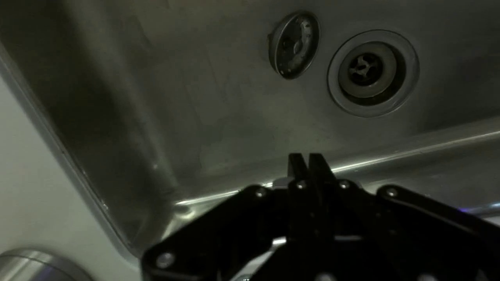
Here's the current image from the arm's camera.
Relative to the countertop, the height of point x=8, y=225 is 0 cm.
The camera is 26 cm above the countertop.
